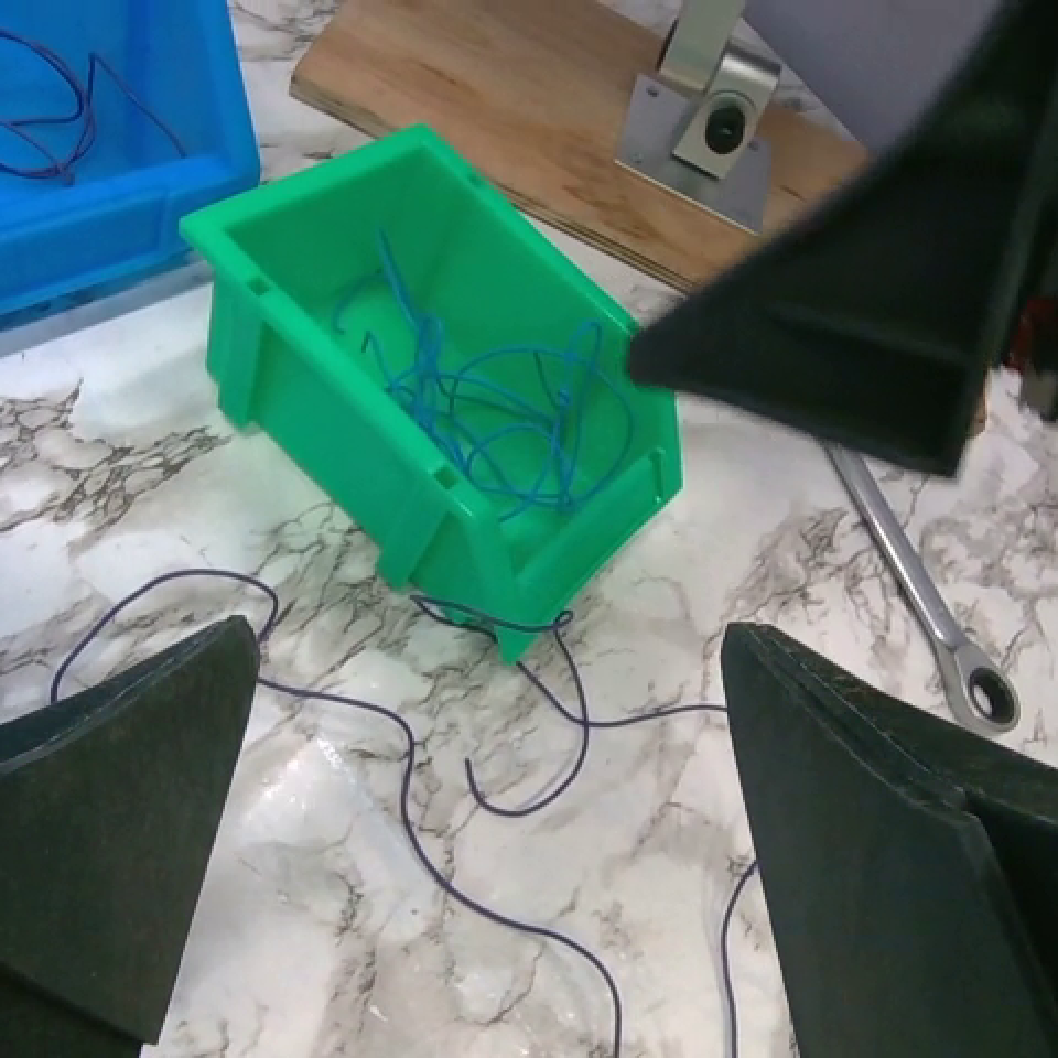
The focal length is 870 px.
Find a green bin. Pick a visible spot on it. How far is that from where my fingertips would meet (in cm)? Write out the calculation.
Where the fingertips would meet: at (493, 648), depth: about 14.9 cm
Green bin: at (292, 243), depth: about 32.3 cm
Ahead = object depth - fingertip depth = 32.3 - 14.9 = 17.4 cm
Right of the fingertips: about -8.3 cm
Down from the fingertips: about -13.0 cm
Straight-line distance = sqrt(ahead^2 + right^2 + down^2) = sqrt(17.4^2 + (-8.3)^2 + (-13.0)^2) = 23.3 cm
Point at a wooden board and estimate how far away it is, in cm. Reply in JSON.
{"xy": [521, 82], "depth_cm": 50.3}
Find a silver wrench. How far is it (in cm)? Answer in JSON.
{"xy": [981, 699], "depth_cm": 42.8}
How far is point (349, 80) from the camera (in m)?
0.45
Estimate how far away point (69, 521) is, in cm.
30.1
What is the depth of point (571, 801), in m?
0.32
